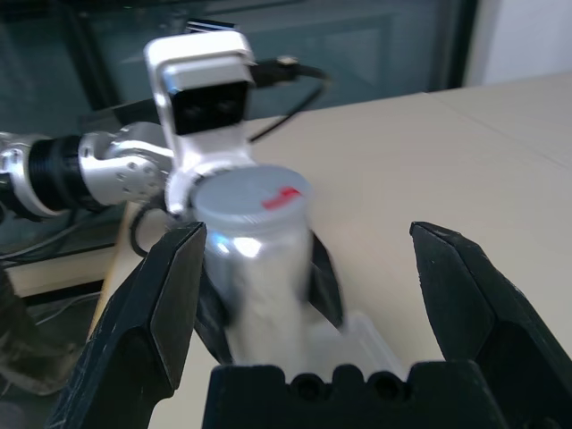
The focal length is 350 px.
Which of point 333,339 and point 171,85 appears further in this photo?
point 333,339

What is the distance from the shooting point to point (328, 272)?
18.3 centimetres

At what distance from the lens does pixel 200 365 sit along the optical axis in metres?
0.26

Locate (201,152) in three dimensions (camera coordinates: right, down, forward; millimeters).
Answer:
(-44, -36, 202)

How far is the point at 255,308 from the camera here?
162mm

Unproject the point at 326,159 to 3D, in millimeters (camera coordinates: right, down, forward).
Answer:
(72, -85, 533)

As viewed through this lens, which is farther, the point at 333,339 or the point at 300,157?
the point at 300,157

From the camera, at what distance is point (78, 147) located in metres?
0.25

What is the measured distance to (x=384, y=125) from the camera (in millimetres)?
626

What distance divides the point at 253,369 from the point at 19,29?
1.15 m

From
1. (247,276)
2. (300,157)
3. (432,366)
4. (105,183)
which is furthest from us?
(300,157)

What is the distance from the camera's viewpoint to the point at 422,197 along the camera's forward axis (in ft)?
1.37

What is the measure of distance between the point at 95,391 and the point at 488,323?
0.268ft

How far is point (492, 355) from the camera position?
0.259ft

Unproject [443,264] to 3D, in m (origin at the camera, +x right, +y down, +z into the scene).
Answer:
(0.047, 0.014, 0.100)

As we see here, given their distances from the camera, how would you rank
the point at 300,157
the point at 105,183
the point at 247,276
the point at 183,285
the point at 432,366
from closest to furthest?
the point at 432,366 → the point at 183,285 → the point at 247,276 → the point at 105,183 → the point at 300,157

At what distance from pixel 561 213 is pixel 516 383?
1.268ft

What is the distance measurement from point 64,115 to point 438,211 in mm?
1041

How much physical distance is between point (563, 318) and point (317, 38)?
3.389ft

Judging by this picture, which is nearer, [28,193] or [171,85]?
[171,85]

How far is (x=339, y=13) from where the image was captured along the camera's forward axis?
1056 mm

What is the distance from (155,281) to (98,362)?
0.075ft

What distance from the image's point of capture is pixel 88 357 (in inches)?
2.75
